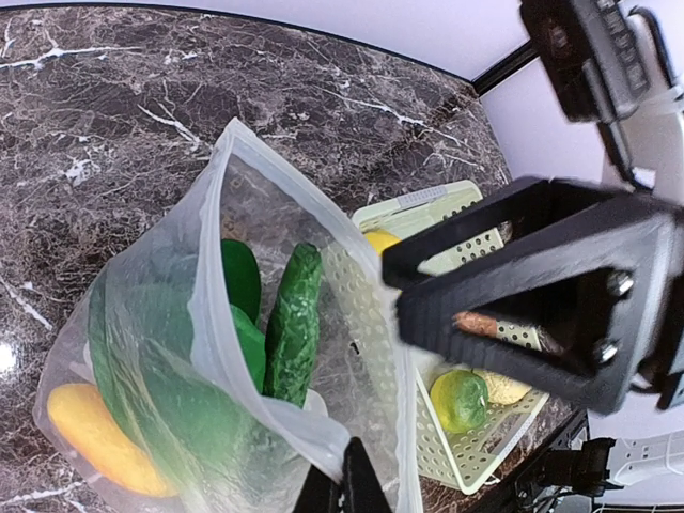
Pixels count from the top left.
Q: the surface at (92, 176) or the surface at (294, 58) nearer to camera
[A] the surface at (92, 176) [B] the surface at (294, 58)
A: [A] the surface at (92, 176)
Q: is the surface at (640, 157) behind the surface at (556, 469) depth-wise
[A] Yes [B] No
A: [B] No
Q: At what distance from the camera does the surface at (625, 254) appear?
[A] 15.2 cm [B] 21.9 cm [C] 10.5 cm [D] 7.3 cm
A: [D] 7.3 cm
